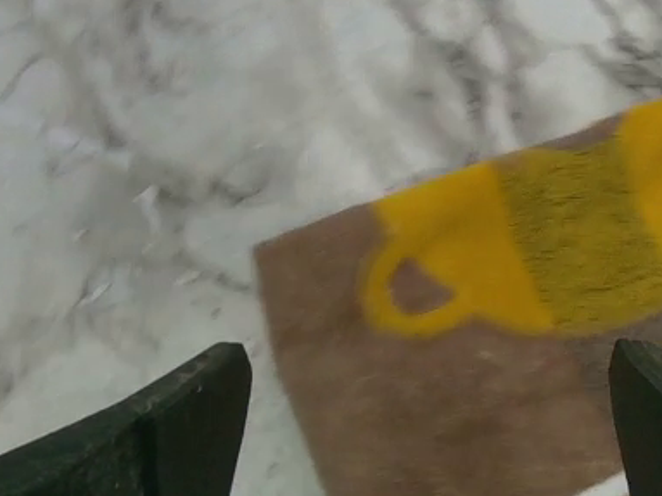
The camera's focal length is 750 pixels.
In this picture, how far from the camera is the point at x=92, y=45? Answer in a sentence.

The estimated depth of the point at x=92, y=45 from the camera is 311 mm.

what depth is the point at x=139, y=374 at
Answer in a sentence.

The range from the camera to the point at x=139, y=374 is 259 mm.

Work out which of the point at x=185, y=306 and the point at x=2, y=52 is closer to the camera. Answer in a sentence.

Of the point at x=185, y=306 and the point at x=2, y=52, nearest the camera position is the point at x=185, y=306.

